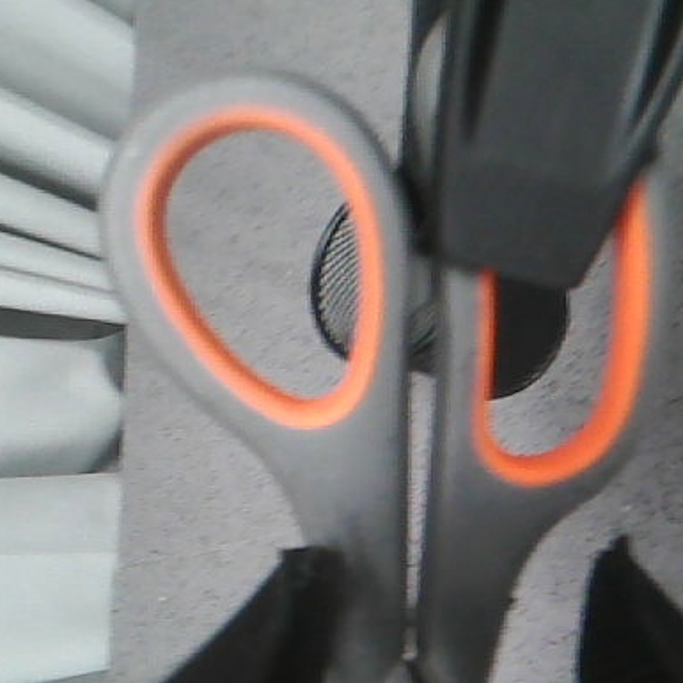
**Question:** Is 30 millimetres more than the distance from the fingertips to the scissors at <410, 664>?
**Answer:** Yes

